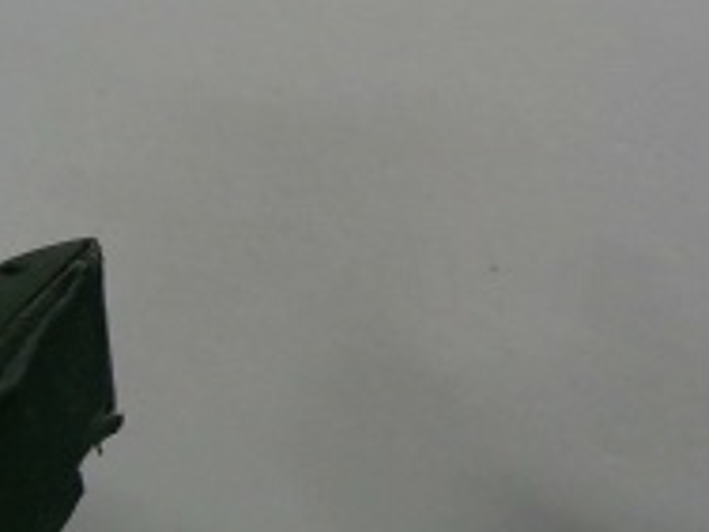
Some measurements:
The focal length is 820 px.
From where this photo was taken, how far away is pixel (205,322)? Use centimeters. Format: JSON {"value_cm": 14}
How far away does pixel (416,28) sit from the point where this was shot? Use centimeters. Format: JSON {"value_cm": 18}
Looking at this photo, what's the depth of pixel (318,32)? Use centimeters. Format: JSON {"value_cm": 18}
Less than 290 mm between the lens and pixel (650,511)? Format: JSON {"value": true}
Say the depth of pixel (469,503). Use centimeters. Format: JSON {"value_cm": 13}
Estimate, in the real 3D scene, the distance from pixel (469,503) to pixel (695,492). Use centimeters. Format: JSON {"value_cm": 4}
